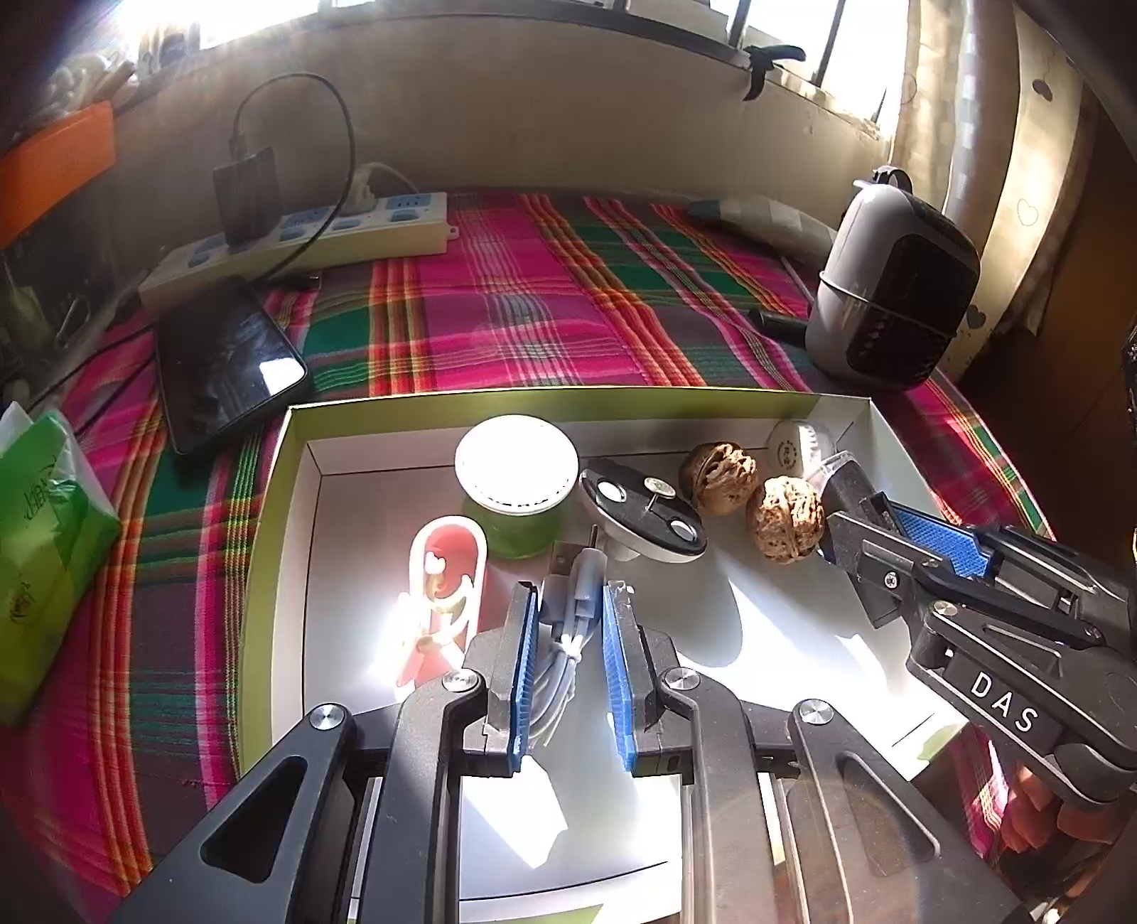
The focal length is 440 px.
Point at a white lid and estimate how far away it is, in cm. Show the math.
Position in the image: (516, 484)
Edges: (454, 465), (578, 465)
Size in the image = 578 - 454 = 124 px
Physical size ≈ 3.5 cm
Distance = focal length * physical size / size in the image = 440 * 3.5 / 124 = 12.4 cm
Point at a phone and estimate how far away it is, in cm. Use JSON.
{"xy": [228, 363], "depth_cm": 16.4}
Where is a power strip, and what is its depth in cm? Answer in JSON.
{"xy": [367, 242], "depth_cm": 23.7}
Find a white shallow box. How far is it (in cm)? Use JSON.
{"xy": [285, 541], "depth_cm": 11.0}
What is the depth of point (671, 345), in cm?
22.9
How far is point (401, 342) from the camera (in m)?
0.196
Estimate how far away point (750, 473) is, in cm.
14.5
